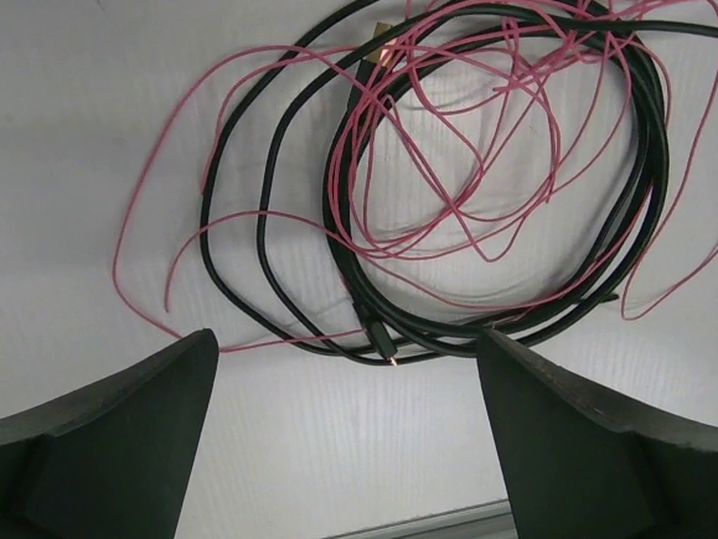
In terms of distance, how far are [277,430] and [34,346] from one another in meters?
0.12

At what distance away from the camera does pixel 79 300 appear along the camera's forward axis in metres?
0.20

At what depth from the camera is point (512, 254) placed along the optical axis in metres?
0.23

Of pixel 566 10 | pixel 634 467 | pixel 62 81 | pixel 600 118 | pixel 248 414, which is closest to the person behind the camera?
pixel 634 467

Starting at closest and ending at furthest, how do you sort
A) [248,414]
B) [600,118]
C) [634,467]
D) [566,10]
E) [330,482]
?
[634,467], [566,10], [600,118], [248,414], [330,482]

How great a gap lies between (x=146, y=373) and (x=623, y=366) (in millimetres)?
254

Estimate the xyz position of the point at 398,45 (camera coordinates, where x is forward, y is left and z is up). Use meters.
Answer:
(0.175, -0.013, 0.079)

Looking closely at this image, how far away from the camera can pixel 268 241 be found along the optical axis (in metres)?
0.20

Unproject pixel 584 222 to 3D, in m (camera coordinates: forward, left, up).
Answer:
(0.228, -0.103, 0.021)

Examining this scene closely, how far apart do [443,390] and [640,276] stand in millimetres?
115

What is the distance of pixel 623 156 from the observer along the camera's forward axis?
22.0cm

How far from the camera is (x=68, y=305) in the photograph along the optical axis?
0.639 ft

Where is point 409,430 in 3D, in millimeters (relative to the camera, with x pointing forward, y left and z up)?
(255, -26, -86)

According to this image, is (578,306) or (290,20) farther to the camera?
(578,306)

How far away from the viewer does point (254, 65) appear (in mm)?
177

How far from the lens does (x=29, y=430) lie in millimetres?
72

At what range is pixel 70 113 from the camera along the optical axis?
170 mm

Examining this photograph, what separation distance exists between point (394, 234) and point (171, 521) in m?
0.14

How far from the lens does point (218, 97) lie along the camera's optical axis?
0.18 m

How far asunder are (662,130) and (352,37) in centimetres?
13.7

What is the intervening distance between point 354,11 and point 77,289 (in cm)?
15.2

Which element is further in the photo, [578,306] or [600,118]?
[578,306]

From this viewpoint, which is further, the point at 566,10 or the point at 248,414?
the point at 248,414
